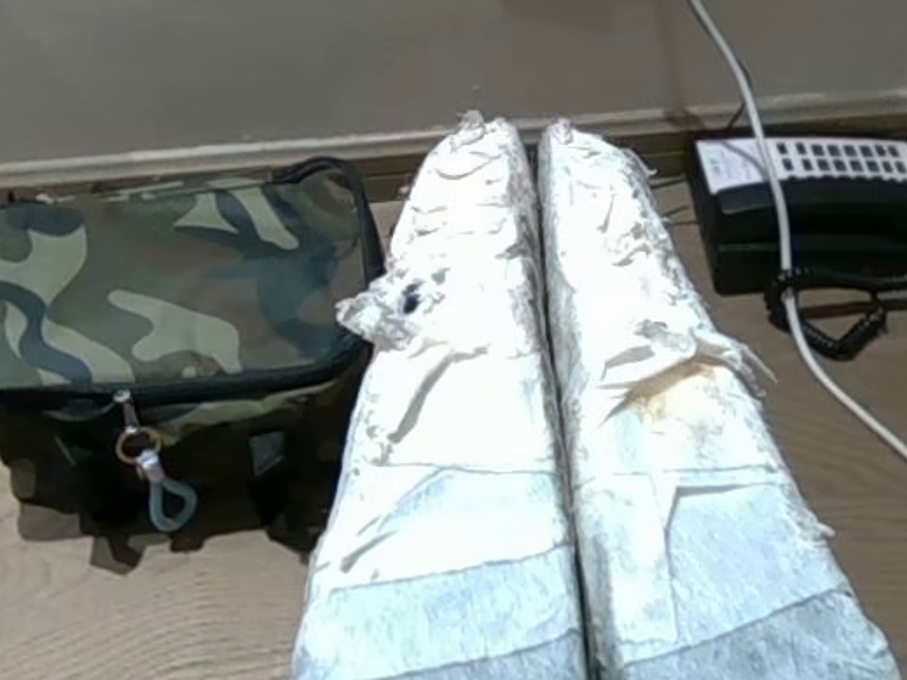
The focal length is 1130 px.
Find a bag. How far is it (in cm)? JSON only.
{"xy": [152, 360], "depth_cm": 76.9}
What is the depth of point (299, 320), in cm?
79.0
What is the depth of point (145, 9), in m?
0.965
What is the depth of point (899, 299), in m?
0.944
